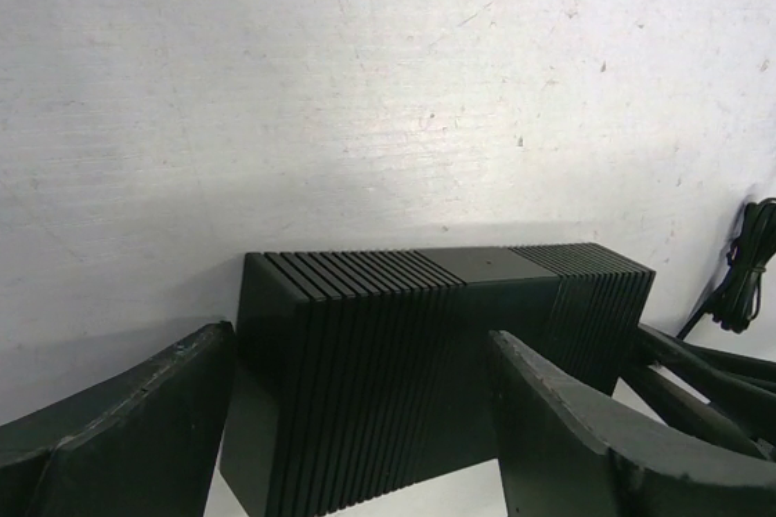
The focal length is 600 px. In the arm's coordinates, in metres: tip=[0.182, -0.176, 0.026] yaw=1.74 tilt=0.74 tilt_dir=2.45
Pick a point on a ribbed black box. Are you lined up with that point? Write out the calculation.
Ribbed black box: pixel (357, 422)
Going straight down, the gripper lands at: (356, 339)
Gap right in the picture: about -0.003 m
Gap up in the picture: about -0.022 m
Picture right, in the arm's axes = (cos(yaw), sin(yaw)) = (cos(1.74), sin(1.74)) = (-0.168, 0.986)
Picture up, in the arm's axes = (-sin(yaw), cos(yaw)) = (-0.986, -0.168)
Move = gap right * picture right + gap up * picture up = -0.003 * (-0.168, 0.986) + (-0.022) * (-0.986, -0.168) = (0.022, 0.001) m
Goal = tip + move = (0.182, -0.176) + (0.022, 0.001) = (0.204, -0.175) m
Distance to move = sqrt(0.022^2 + 0.001^2) = 0.022 m
Lined up (within 0.02 m)? 0.022 >= 0.02, so no
